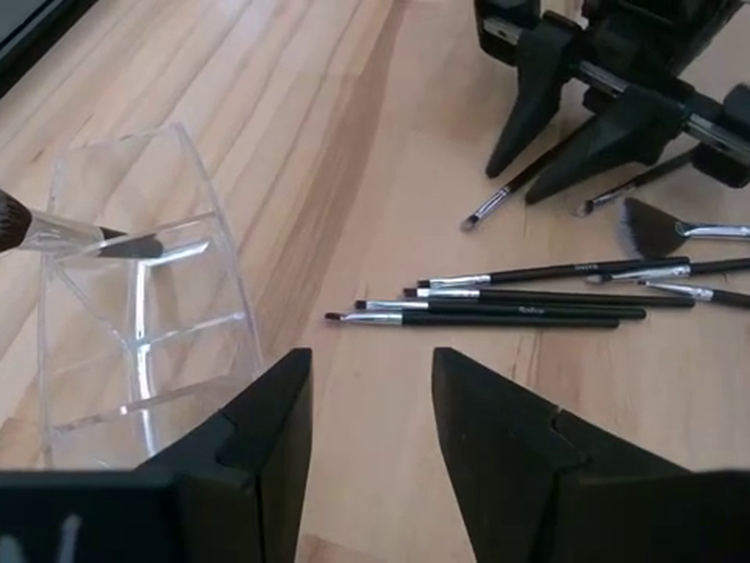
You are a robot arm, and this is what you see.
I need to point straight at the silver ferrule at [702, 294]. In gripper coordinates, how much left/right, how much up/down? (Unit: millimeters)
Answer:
right by 174 and down by 33
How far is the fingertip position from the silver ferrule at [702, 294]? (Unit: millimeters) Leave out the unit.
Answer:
224
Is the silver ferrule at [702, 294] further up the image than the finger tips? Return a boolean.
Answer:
true
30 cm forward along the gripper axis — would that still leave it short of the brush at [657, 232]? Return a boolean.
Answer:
false
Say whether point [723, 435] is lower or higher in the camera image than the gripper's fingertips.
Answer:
lower
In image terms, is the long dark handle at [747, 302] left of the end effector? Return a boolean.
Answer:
false
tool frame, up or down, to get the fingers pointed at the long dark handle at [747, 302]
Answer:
down
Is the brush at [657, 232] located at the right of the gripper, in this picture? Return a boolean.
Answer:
true
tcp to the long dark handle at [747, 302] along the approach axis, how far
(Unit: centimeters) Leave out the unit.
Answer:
13.3
